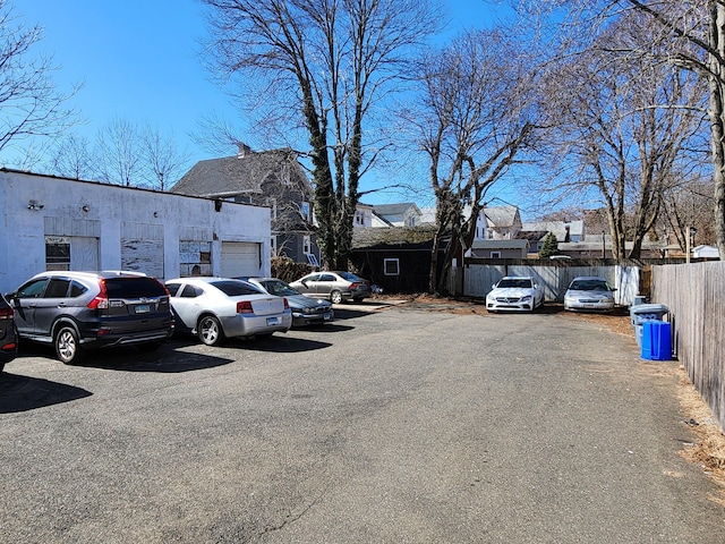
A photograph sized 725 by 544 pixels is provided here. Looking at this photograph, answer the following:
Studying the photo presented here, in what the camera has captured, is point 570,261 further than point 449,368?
Yes

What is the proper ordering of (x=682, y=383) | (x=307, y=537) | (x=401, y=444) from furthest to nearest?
(x=682, y=383) > (x=401, y=444) > (x=307, y=537)

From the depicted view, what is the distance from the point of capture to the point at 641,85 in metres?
11.0

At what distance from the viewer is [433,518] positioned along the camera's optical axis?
3.79 metres

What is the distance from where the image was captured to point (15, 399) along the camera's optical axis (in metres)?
6.97

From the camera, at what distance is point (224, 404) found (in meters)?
6.83

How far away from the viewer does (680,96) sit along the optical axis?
15109 millimetres

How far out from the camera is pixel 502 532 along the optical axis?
11.8 ft

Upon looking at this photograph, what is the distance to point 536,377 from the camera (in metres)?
8.70

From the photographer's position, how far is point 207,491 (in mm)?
4211

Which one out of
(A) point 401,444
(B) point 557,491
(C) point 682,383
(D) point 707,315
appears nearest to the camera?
(B) point 557,491

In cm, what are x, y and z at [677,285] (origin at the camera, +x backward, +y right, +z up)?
(-1039, 637, -26)

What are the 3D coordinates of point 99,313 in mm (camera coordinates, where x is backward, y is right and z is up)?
(-8953, -4583, -719)

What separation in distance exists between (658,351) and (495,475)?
307 inches

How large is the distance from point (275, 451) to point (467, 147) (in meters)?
23.1

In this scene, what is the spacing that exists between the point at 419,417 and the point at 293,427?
1.55 m

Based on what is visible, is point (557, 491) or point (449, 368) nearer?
point (557, 491)

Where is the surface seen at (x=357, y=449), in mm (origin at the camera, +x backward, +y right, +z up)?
(-5180, -51, -1785)

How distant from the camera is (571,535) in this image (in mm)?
3572

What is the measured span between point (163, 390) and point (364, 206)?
48953 millimetres

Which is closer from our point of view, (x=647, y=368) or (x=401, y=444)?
(x=401, y=444)

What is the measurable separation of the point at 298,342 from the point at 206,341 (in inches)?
84.9

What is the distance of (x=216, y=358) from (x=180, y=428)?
14.5ft
